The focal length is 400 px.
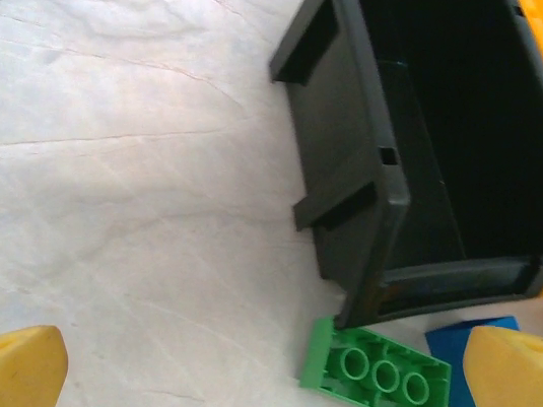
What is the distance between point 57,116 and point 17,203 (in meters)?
0.046

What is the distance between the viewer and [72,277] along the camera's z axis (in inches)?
6.45

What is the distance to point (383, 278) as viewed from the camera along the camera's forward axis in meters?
0.161

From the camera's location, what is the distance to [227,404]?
0.555 feet

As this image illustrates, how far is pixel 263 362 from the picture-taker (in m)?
0.181

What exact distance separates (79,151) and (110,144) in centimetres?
1.4

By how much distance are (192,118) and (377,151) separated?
0.353 ft

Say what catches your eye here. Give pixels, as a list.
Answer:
- bare black bin (349, 156)

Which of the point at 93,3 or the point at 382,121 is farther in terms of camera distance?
the point at 93,3

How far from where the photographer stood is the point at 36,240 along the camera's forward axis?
0.163 meters

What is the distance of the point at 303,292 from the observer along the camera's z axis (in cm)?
19.9

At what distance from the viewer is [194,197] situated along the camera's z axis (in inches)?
7.69

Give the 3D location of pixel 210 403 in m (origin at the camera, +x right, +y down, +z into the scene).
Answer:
(-0.026, 0.084, 0.167)

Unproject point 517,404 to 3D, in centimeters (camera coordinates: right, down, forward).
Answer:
(4.7, 3.8, 7.7)

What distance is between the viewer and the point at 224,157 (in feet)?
0.685

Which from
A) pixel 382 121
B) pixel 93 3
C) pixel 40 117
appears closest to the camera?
pixel 382 121

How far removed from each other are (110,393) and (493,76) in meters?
0.246

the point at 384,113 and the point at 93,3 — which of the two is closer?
the point at 384,113
